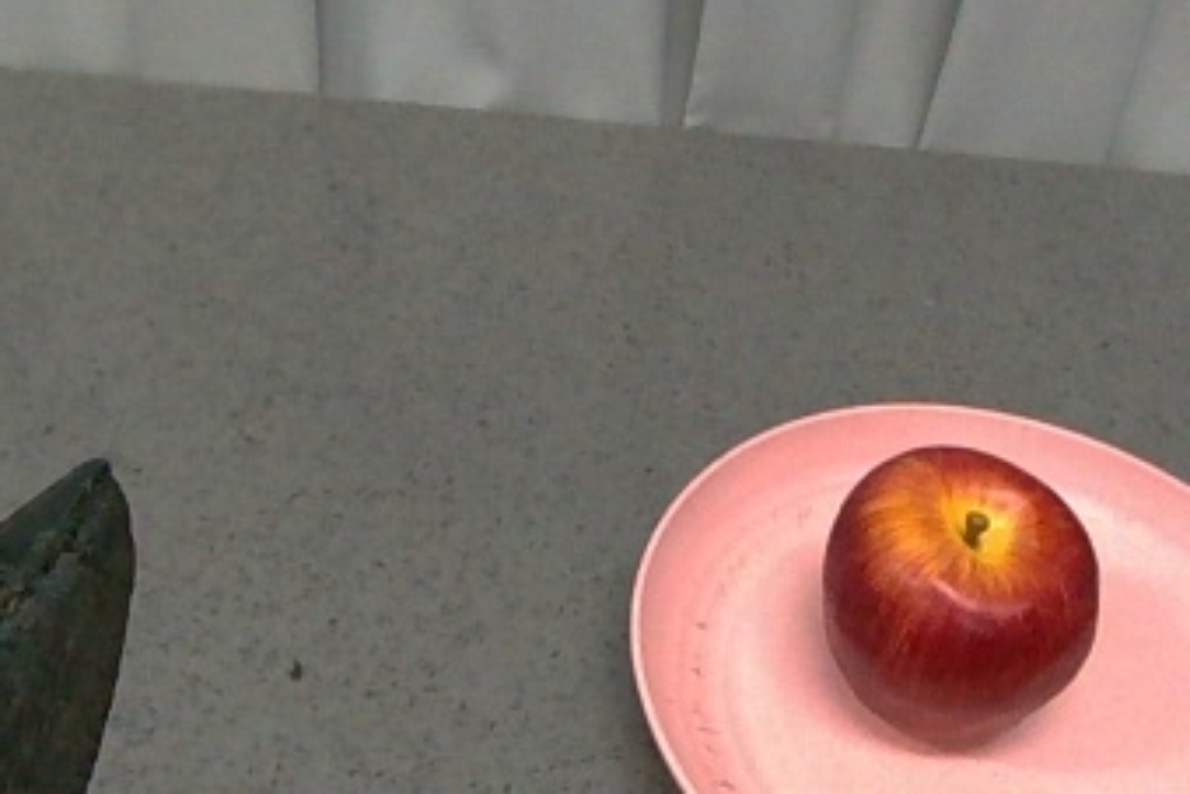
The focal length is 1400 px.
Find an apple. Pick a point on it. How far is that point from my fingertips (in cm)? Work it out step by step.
Where the fingertips would meet: at (713, 513), depth ≈ 10.2 cm
Apple: at (960, 561), depth ≈ 39.4 cm
Forward = object depth − fingertip depth = 39.4 − 10.2 = 29.2 cm
Right of the fingertips ≈ 9.9 cm
Down from the fingertips ≈ 6.7 cm
Distance = √(forward² + right² + down²) = √(29.2² + 9.9² + 6.7²) = 31.6 cm
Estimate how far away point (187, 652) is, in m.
0.443
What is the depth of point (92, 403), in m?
0.543
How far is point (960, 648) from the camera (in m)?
0.385
